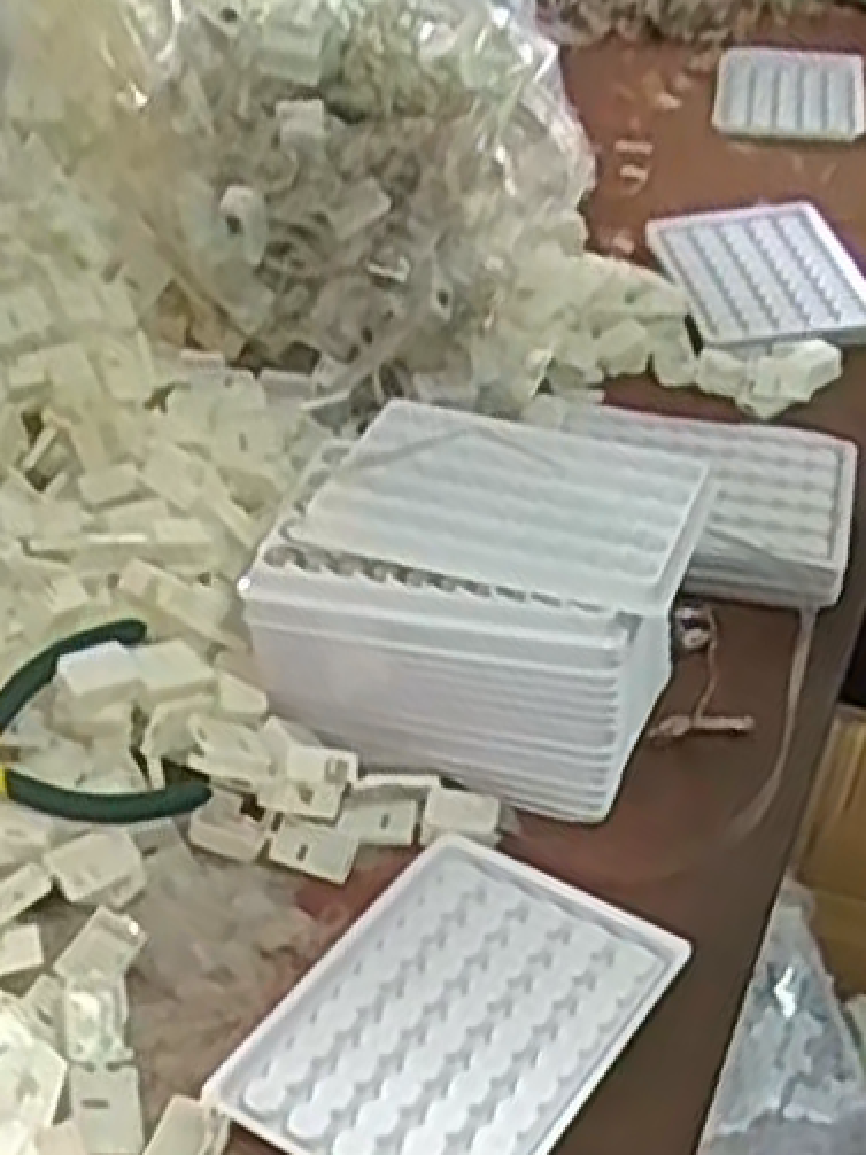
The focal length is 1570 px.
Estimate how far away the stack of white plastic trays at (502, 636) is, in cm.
55.6
